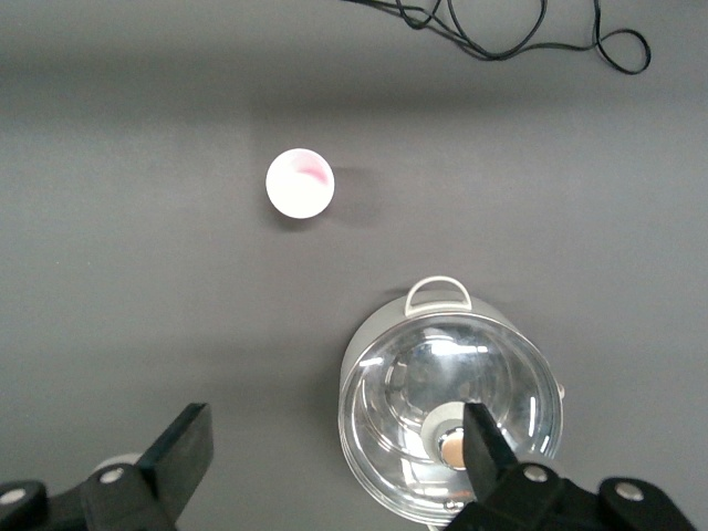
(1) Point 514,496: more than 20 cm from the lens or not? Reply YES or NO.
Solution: NO
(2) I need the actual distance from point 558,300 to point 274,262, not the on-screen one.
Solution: 38.6 cm
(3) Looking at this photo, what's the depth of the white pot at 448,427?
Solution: 41.3 cm
